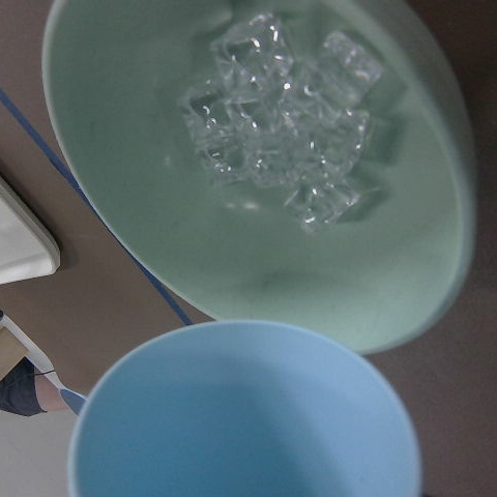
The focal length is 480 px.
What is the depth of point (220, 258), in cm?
20.0
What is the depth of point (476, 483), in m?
0.273
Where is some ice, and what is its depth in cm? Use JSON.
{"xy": [288, 135], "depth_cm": 17.6}
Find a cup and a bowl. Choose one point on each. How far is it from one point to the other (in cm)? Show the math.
Cup: pixel (246, 414), depth ≈ 17.0 cm
Bowl: pixel (133, 198), depth ≈ 19.1 cm
Gap across the image ≈ 9.0 cm
Depth gap = 19.1 - 17.0 = 2.1 cm
Total distance = sqrt(gap across the image^2 + depth gap^2) = sqrt(9.0^2 + 2.1^2) = 9.2 cm
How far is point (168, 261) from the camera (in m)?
0.198
